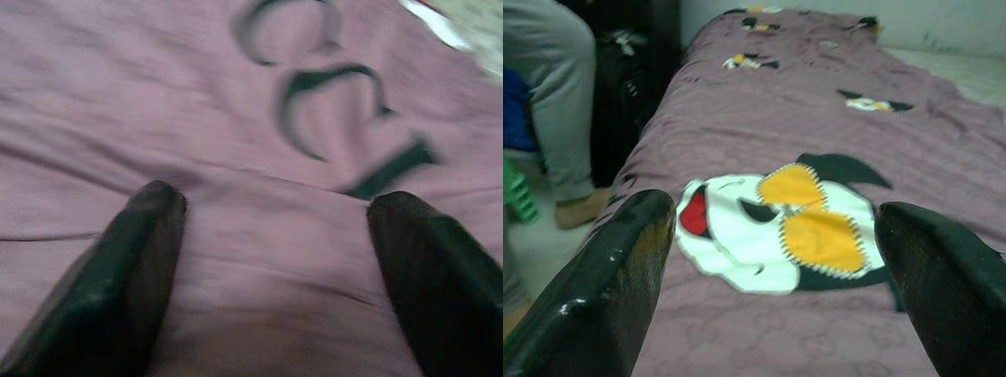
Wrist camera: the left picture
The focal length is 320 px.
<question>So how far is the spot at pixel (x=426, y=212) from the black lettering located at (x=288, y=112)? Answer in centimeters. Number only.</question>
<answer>5.8</answer>
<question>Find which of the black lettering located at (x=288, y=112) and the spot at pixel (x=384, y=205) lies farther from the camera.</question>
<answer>black lettering located at (x=288, y=112)</answer>
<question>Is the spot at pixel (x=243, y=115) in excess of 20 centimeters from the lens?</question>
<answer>no</answer>
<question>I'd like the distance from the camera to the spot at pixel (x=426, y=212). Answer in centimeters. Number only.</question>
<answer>7.6</answer>
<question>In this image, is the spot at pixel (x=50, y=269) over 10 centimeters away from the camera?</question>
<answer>no</answer>
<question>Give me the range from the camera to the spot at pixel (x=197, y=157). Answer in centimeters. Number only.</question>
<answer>10.0</answer>
